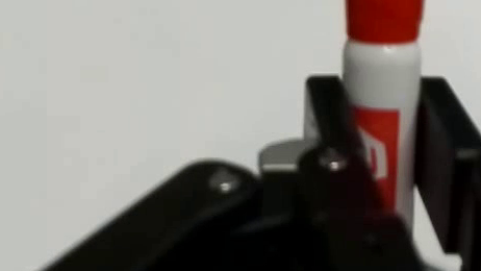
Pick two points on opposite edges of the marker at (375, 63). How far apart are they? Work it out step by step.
True size ≈ 1.6 cm
Opposite edges: (343, 63), (420, 63)
Size in pixels = 420 - 343 = 77 px
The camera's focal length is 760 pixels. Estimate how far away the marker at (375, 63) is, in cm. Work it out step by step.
Distance from the camera = focal length * true size / size in pixels = 760 * 1.6 / 77 = 15.8 cm
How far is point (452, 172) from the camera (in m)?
0.13
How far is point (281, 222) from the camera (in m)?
0.12
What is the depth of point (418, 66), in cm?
15.8
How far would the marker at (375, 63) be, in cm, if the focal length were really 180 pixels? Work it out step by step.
Distance from the camera = focal length * true size / size in pixels = 180 * 1.6 / 77 = 3.7 cm
